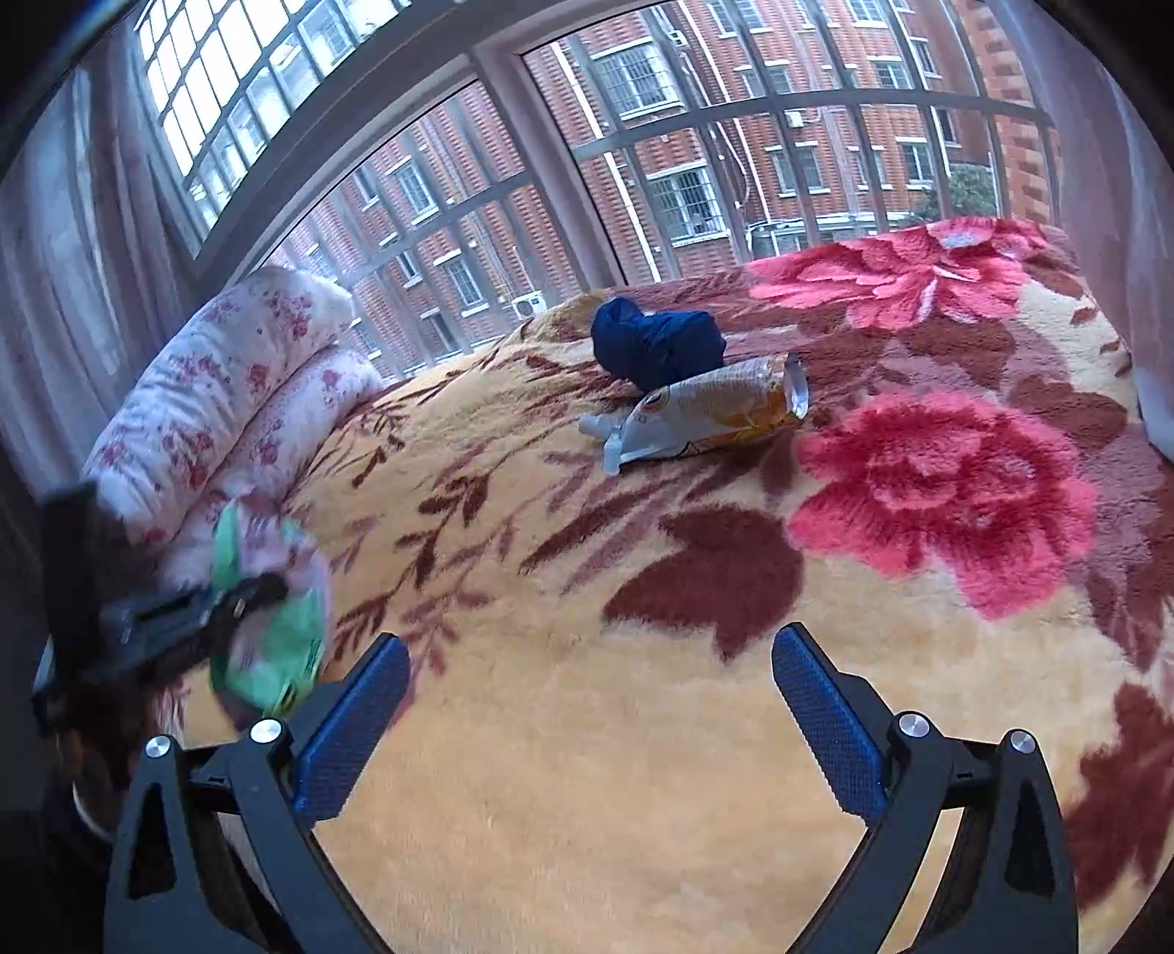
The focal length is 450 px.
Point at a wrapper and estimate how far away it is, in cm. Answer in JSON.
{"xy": [739, 402], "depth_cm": 24.2}
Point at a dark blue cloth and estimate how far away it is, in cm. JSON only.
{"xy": [658, 349], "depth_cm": 30.8}
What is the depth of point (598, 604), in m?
0.24
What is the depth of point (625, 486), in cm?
29.3
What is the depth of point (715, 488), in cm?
26.2
